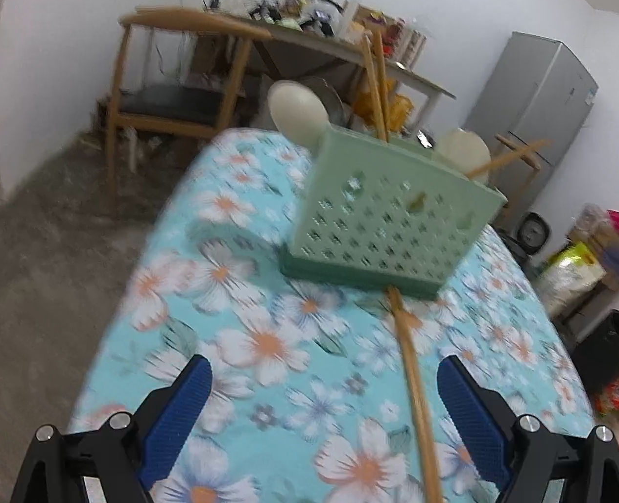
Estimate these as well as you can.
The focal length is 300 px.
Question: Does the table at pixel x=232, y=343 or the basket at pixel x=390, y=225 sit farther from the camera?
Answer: The basket sits farther back.

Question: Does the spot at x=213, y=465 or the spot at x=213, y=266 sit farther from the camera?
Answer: The spot at x=213, y=266 sits farther back.

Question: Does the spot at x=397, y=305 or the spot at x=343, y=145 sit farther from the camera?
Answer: The spot at x=397, y=305 sits farther back.

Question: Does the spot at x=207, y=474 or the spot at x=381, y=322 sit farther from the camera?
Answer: The spot at x=381, y=322 sits farther back.

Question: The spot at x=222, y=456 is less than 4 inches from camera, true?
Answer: No.

